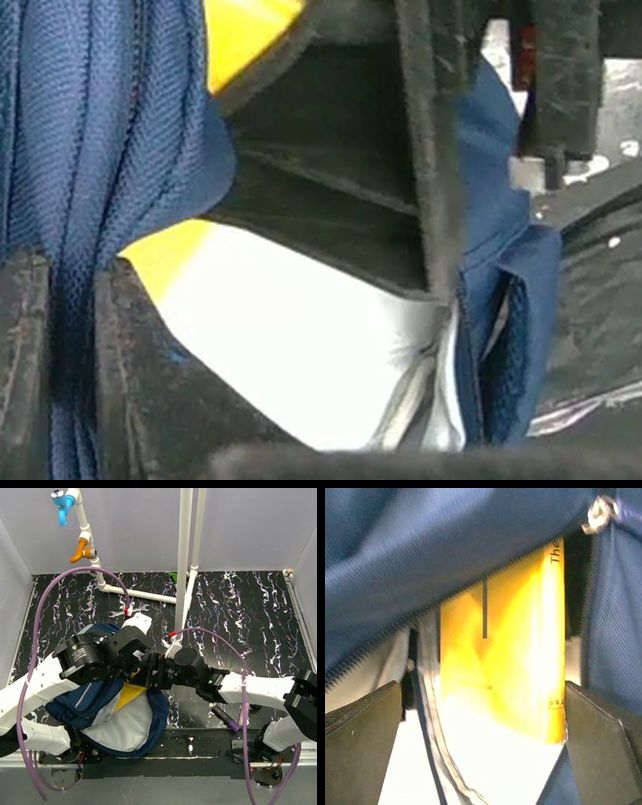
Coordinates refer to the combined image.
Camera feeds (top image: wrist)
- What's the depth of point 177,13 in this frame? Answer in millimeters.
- 130 mm
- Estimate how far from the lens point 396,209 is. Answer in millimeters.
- 205 mm
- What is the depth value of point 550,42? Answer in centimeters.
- 19 cm
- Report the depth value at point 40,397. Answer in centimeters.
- 9 cm
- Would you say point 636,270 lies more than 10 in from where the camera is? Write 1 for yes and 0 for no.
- 1
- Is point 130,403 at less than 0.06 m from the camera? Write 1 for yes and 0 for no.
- 0
